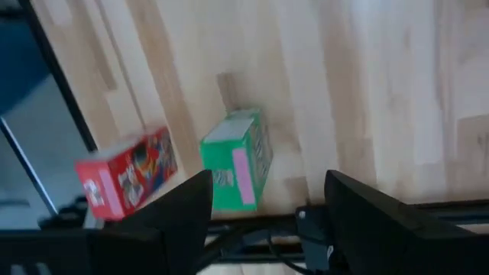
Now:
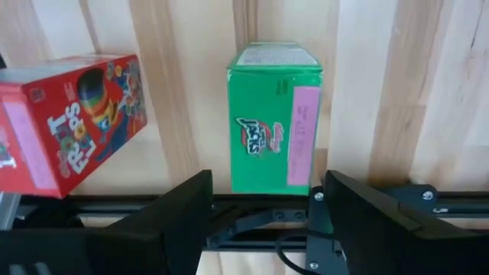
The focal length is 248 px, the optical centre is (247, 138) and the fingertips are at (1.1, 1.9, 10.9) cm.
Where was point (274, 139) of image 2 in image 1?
[229, 178]
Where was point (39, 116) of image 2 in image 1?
[114, 175]
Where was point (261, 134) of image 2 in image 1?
[221, 176]
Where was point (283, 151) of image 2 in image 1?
[235, 185]
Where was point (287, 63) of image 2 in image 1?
[227, 137]
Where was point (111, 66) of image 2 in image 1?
[150, 138]
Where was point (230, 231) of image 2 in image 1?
[238, 244]
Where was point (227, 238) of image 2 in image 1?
[237, 250]
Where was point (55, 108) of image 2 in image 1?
[121, 169]
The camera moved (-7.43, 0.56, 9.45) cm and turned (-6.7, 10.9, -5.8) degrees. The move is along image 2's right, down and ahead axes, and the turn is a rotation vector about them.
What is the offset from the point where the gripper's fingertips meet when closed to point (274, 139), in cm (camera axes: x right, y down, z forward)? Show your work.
Same point in image 1: (229, 178)
Lens distortion: small
Without the rotation = (229, 178) rotated by (6.7, -10.9, 5.8) degrees = (178, 145)
Disparity in x = 178 - 274 = -96 px
Pixels from centre = 178 - 247 = -69 px
Depth = (focal length · move right - pixels from centre · move ahead) / disparity = (248 · (-7.43) - (-69) · 9.45) / (-96) = (-1842.64 - (-652.05)) / (-96) = -1190.59 / (-96) = 12.4 cm
Right of the camera = (x - centre x) · depth / focal length = (274 - 247) · 12.4 / 248 = 1.4 cm
Down from the camera = (y - centre y) · depth / focal length = (139 - 138) · 12.4 / 248 = 0.1 cm
Offset = (right, down, depth) - fingertips = (1.4, 0.1, 12.4) - (1.1, 1.9, 10.9) = (0.3, -1.8, 1.5) cm
Between the fingers? no
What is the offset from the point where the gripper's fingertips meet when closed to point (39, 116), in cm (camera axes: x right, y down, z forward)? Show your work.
Same point in image 1: (114, 175)
Lens distortion: small
Without the rotation = (114, 175) rotated by (6.7, -10.9, 5.8) degrees = (45, 131)
Disparity in y = 131 - 116 = 15 px
Pixels from centre = 131 - 138 = -7 px
Depth = (focal length · move down - pixels from centre · move ahead) / disparity = (248 · 0.56 - (-7) · 9.45) / 15 = (138.88 - (-66.15)) / 15 = 205.03 / 15 = 13.7 cm
Right of the camera ≈ -11.7 cm
Down from the camera ≈ -1.3 cm
Offset = (right, down, depth) - fingertips = (-11.7, -1.3, 13.7) - (1.1, 1.9, 10.9) = (-12.8, -3.2, 2.8) cm
Between the fingers? no
